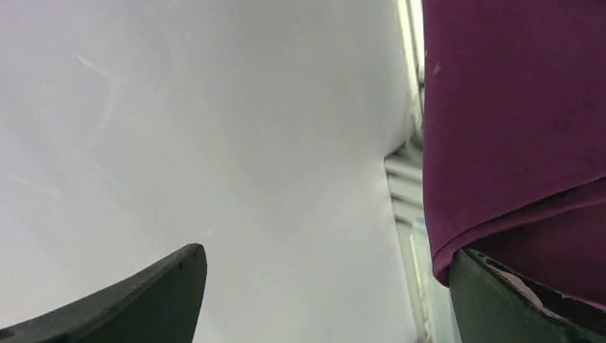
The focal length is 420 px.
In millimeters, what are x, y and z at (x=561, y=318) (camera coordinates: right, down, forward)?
(49, 28, 74)

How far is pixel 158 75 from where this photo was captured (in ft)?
0.887

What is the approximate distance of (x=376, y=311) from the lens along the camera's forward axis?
1.559 feet

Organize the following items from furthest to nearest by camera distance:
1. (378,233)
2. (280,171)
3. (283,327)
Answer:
(378,233) > (283,327) > (280,171)

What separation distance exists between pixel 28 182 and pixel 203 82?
0.389 ft

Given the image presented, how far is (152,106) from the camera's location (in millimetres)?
273

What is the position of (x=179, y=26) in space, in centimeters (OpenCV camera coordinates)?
(-7.6, -9.0, 27.1)

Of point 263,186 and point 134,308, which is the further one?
point 263,186

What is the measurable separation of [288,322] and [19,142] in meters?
0.264

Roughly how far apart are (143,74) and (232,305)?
19.4 centimetres

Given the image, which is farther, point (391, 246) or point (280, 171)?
point (391, 246)

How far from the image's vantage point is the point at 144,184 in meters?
0.281

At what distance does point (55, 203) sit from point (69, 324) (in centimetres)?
20.1

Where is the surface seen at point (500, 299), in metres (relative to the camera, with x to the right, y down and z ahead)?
(0.048, 0.031, 0.096)

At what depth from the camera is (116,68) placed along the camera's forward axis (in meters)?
0.255

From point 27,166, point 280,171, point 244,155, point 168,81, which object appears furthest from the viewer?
point 280,171

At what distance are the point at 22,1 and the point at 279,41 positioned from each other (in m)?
0.154

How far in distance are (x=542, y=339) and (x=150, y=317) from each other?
0.088 meters

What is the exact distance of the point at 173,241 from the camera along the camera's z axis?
30.4 centimetres

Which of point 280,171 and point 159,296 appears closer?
point 159,296

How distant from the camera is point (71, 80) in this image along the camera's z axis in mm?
243

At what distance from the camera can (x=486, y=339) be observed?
10.5 centimetres

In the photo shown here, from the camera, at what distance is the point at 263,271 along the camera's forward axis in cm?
36.1
